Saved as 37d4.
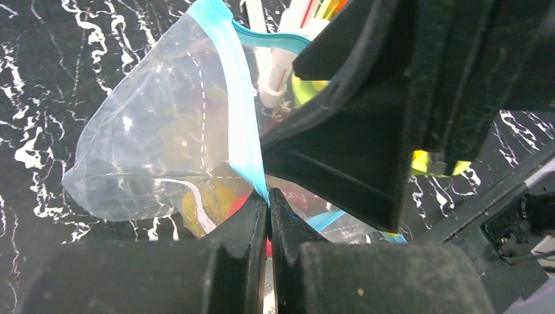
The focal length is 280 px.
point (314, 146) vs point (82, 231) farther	Point (82, 231)
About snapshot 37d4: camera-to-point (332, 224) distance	40.3 cm
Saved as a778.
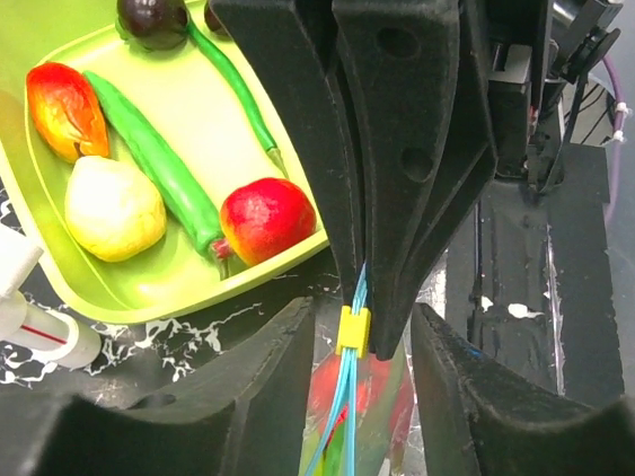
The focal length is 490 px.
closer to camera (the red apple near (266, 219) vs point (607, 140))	The red apple near (266, 219)
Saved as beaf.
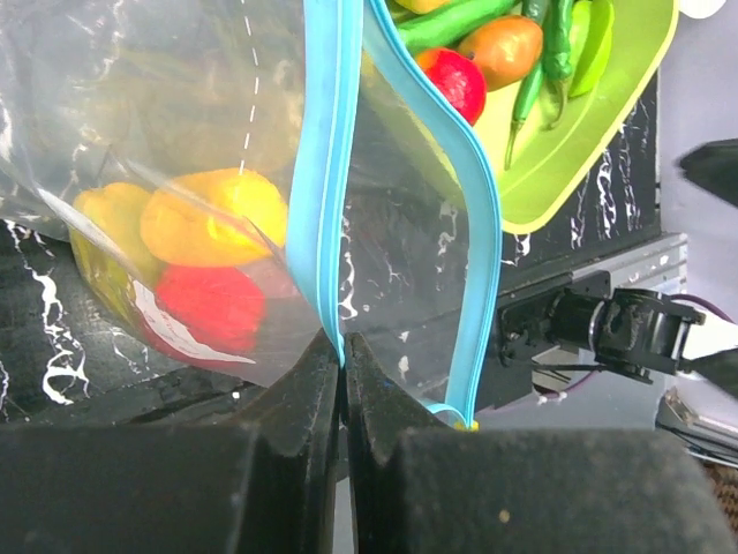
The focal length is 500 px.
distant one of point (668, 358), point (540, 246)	Point (540, 246)
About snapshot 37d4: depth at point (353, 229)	40.5 cm
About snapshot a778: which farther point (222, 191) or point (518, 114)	Point (222, 191)
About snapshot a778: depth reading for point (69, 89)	45.4 cm
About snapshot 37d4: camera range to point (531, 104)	9.6 cm
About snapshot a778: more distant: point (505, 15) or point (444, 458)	Point (505, 15)
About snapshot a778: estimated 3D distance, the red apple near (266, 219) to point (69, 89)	22.9 cm
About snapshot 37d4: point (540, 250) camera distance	44.1 cm
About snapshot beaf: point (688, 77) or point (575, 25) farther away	Point (688, 77)
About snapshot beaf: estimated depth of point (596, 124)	50.1 cm
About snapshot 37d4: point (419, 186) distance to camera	44.6 cm
